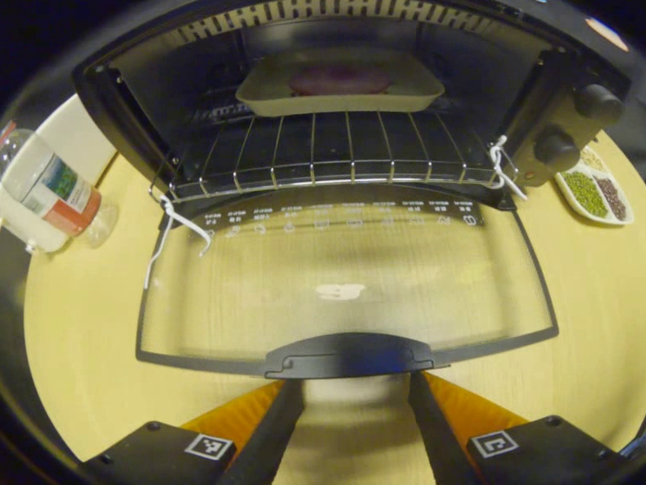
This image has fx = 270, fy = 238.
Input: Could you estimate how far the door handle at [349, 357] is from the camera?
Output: Maybe 104 mm.
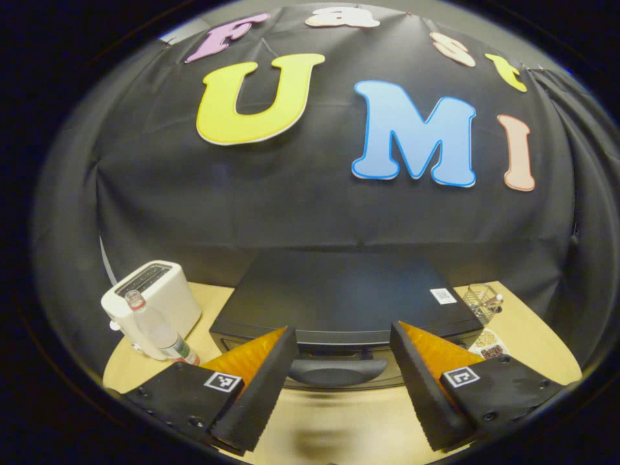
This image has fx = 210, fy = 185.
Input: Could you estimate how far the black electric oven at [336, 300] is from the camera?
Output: Maybe 255 mm.
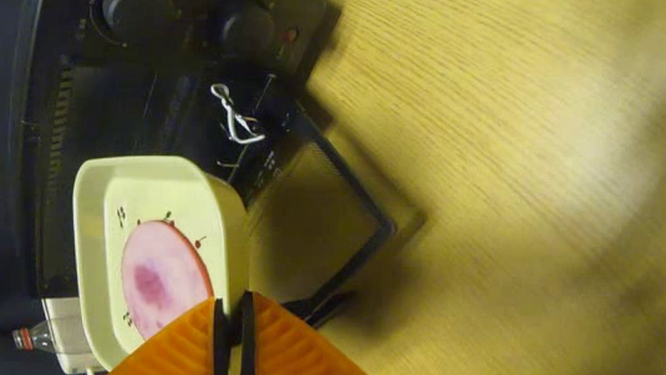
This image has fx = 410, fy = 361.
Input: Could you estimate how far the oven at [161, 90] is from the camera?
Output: Maybe 219 mm.
